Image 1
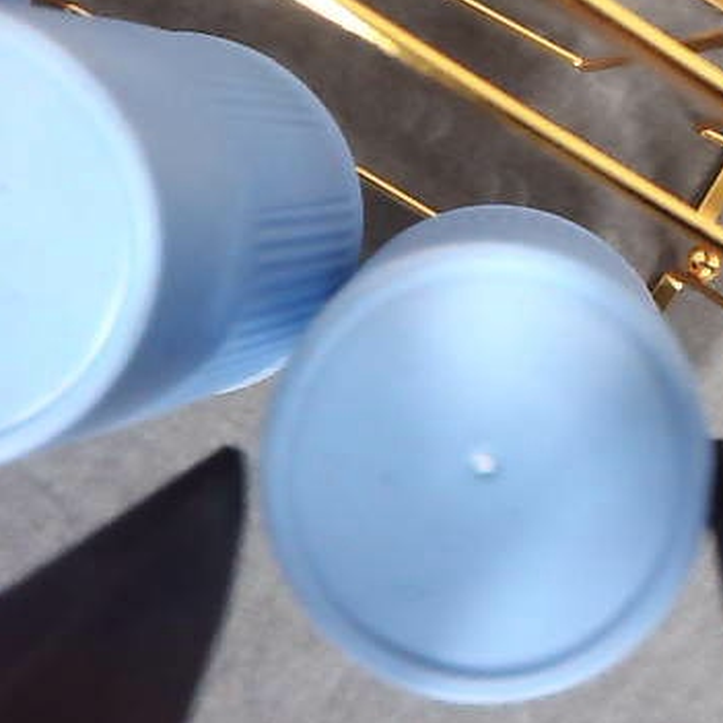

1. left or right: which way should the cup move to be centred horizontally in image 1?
left
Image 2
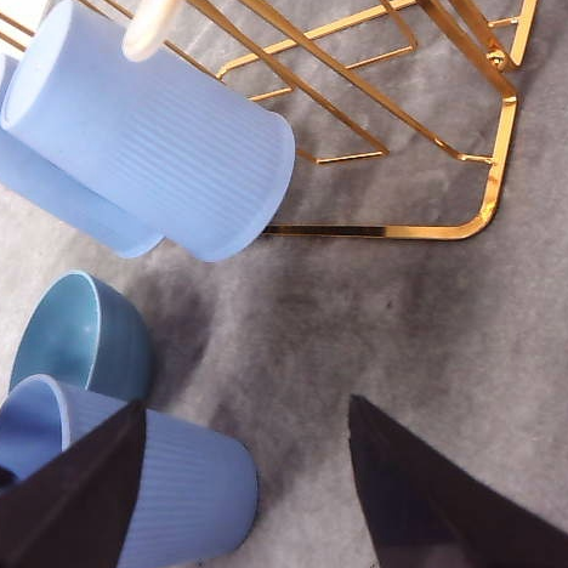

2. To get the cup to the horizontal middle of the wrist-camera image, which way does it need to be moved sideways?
right
